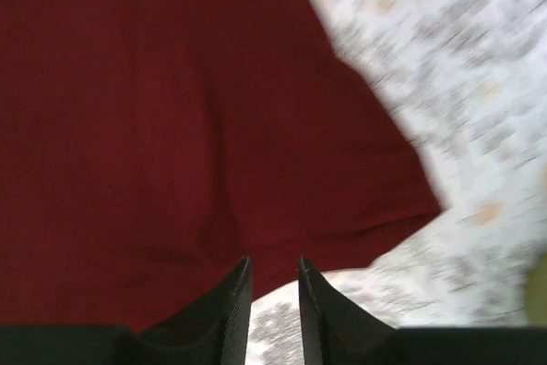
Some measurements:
From the tips of the fingers, how far forward along the approach axis is the maroon cloth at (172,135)?
Answer:
~15.2cm
how far is the maroon cloth off the gripper centerline, left or right?
Answer:
8.3cm left
